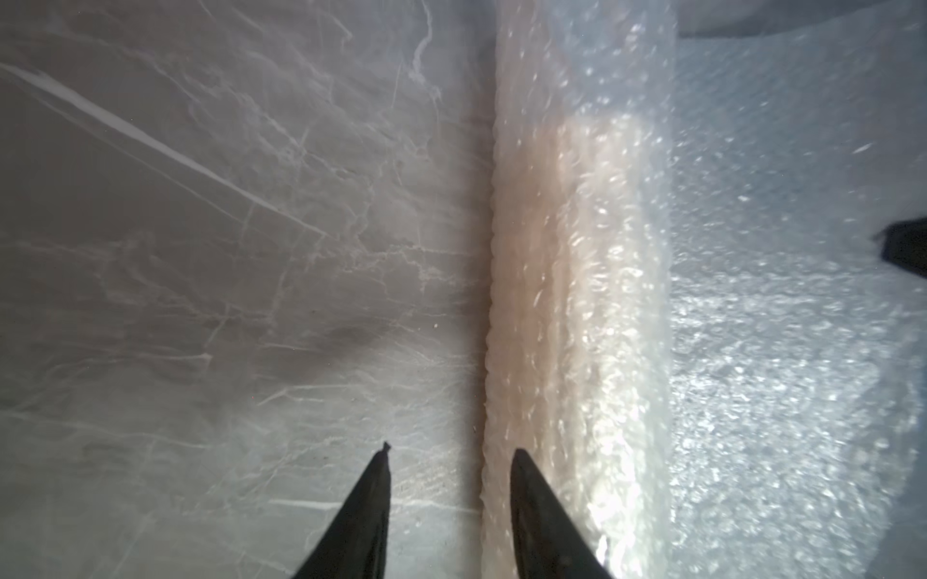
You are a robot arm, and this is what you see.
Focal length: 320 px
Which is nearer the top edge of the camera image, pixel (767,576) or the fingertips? The fingertips.
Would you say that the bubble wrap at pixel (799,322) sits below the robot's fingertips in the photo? No.
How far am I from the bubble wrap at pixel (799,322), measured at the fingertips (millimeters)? About 229 millimeters.
